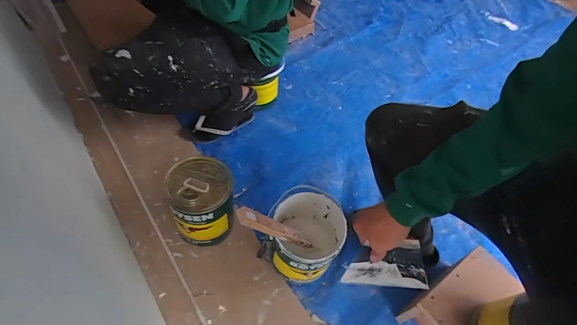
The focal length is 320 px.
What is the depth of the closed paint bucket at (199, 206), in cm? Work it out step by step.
Opposite edges: (199, 155), (199, 246)
True size ≈ 24.1 cm
Apparent size = 246 − 155 = 91 px
Depth = focal length × true size / apparent size = 320 × 24.1 / 91 = 84.7 cm
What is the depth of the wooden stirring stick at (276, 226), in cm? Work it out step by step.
Opposite edges: (236, 210), (312, 247)
True size ≈ 18.7 cm
Apparent size = √((312 − 236)² + (247 − 210)²) = 85 px
Depth = focal length × true size / apparent size = 320 × 18.7 / 85 = 70.4 cm
